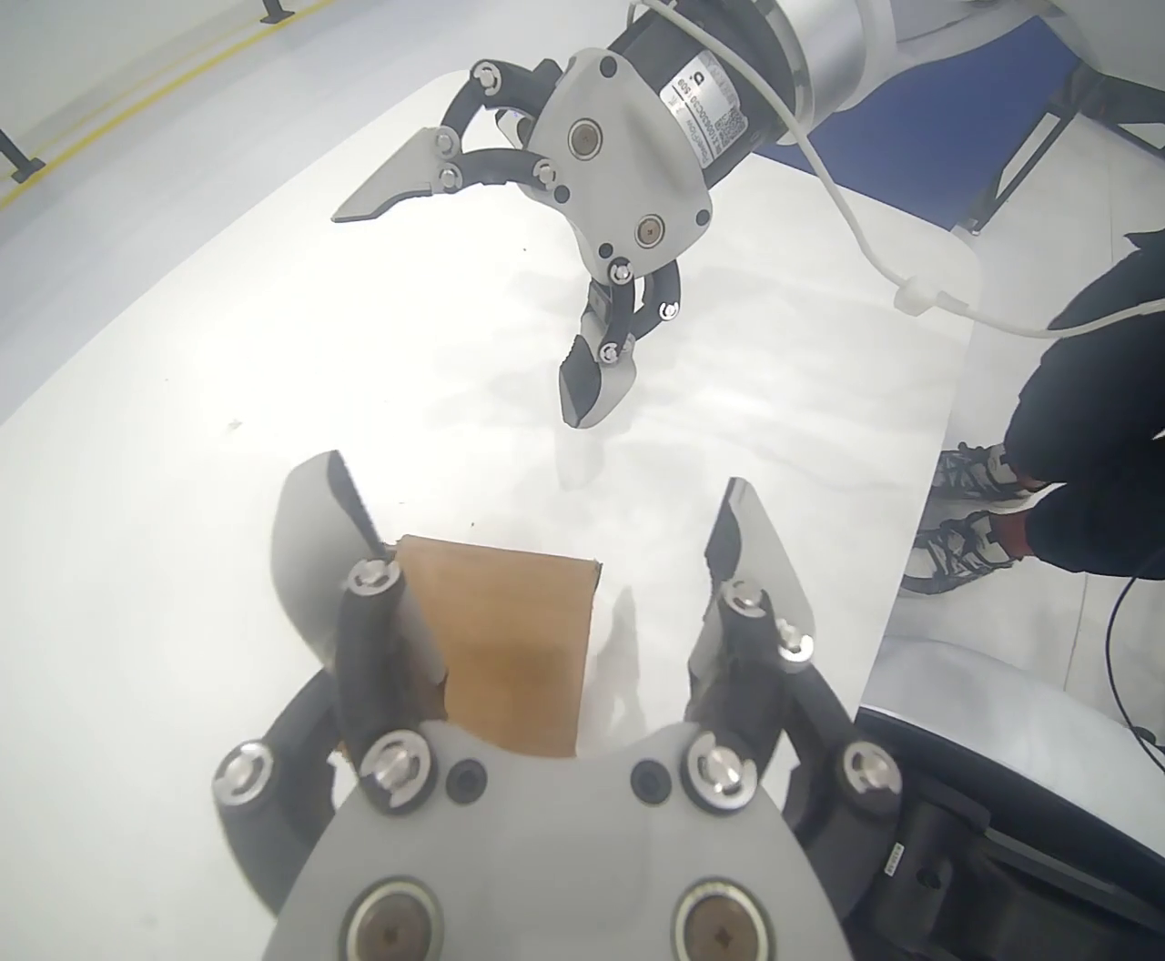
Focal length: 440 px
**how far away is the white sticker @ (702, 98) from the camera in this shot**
I'd estimate 14.2 cm.

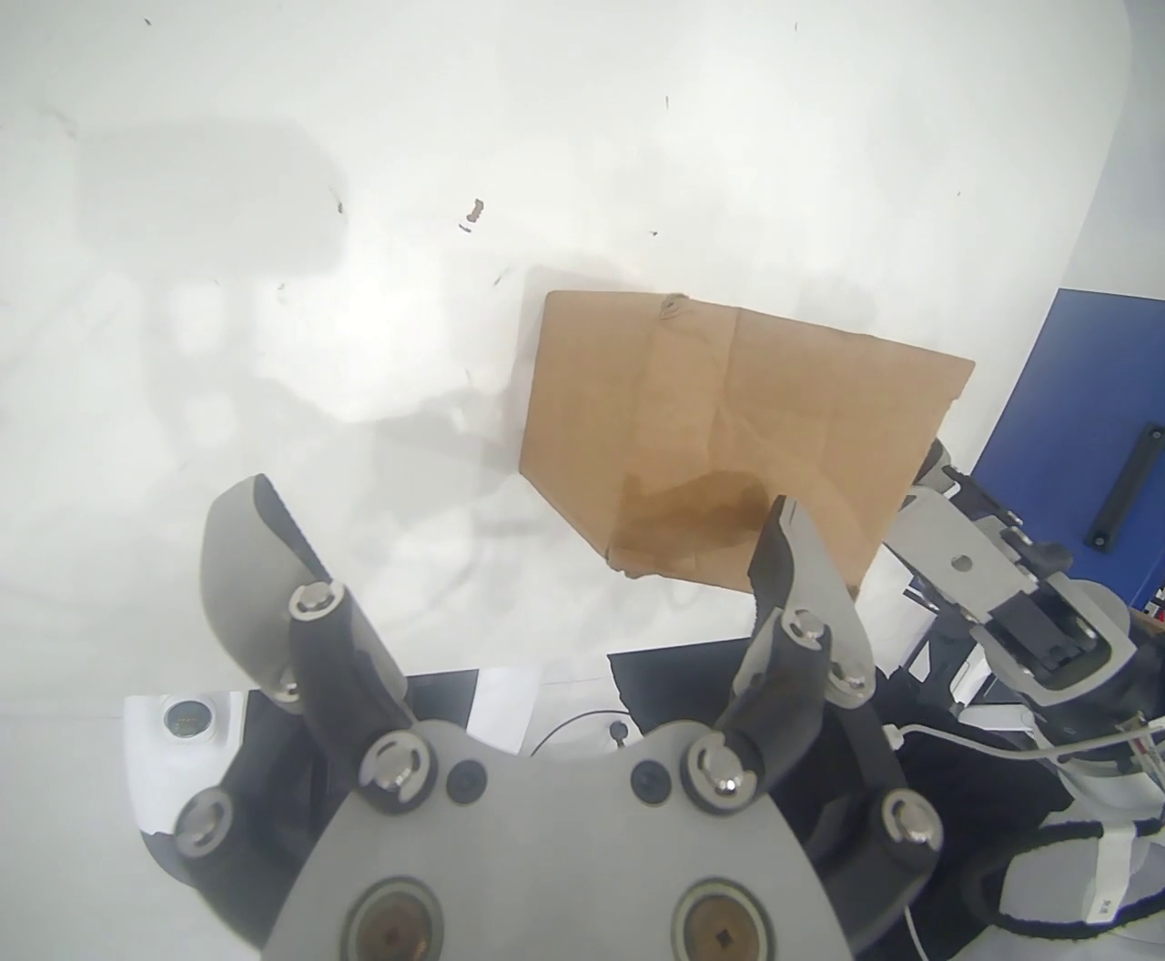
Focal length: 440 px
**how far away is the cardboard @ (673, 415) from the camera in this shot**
I'd estimate 11.2 cm.

